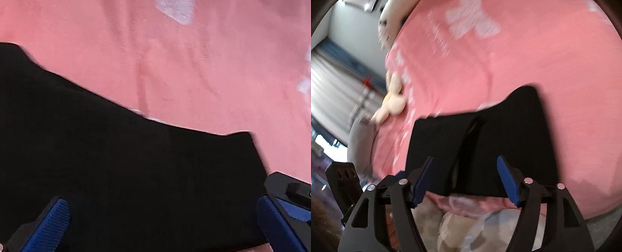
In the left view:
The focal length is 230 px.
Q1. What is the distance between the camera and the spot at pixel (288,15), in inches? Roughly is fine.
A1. 25 inches.

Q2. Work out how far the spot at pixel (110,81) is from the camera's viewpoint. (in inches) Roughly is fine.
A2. 15 inches.

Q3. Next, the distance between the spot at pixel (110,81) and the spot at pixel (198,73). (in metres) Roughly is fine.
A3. 0.20 metres.

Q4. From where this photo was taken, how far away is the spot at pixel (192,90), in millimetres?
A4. 433 millimetres.

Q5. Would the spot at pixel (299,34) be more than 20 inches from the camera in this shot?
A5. Yep.

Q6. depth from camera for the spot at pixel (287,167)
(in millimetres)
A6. 356 millimetres.

